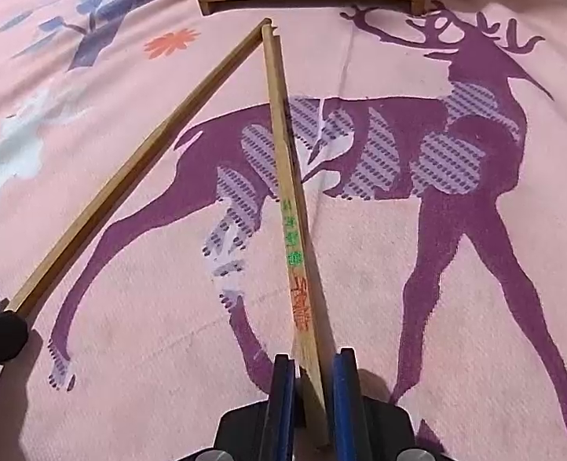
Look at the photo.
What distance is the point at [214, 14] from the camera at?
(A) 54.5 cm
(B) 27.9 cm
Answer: B
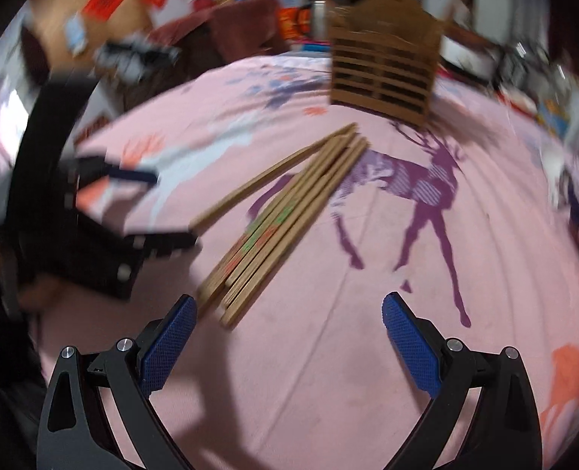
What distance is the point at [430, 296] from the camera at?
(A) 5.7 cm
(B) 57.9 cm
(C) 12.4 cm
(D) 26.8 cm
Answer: C
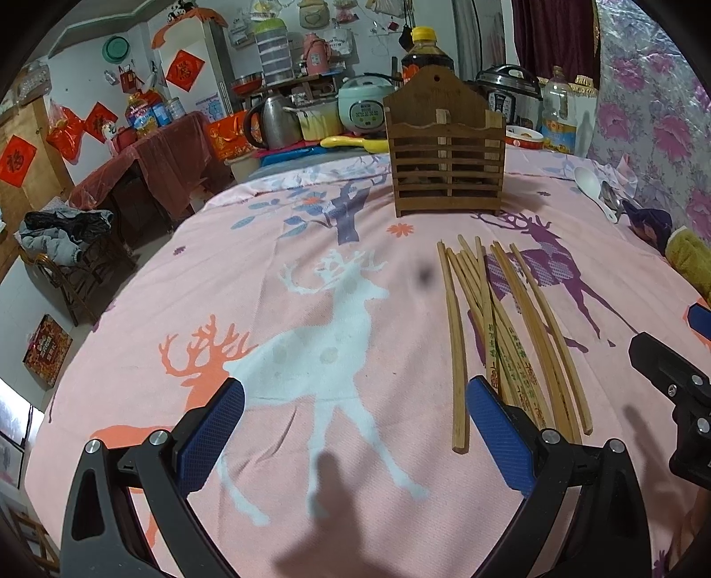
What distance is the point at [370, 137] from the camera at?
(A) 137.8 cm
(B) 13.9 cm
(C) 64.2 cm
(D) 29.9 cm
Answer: C
